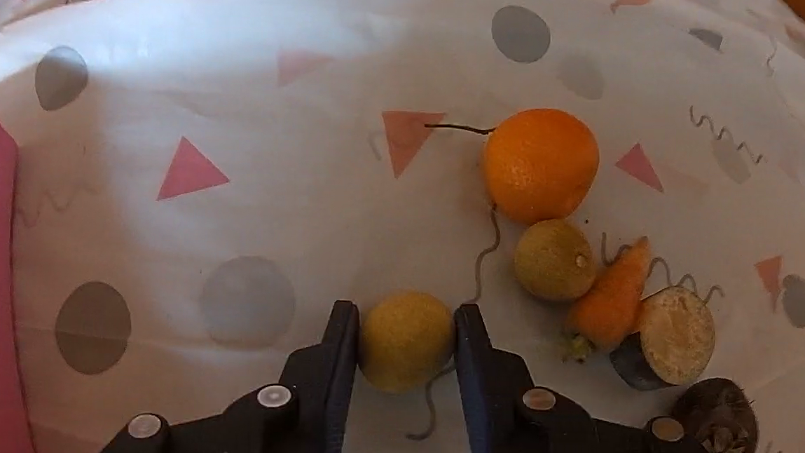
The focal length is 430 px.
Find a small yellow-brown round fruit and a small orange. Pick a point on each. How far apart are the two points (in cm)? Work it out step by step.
Small yellow-brown round fruit: at (408, 329), depth ≈ 10.4 cm
Small orange: at (541, 155), depth ≈ 12.5 cm
Offset in the image plane ≈ 6.1 cm
Depth offset = 12.5 - 10.4 = 2.1 cm
Distance = sqrt(offset in the image plane^2 + depth offset^2) = sqrt(6.1^2 + 2.1^2) = 6.5 cm
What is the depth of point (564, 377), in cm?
12.2
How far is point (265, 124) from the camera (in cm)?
15.2
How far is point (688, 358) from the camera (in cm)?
10.8
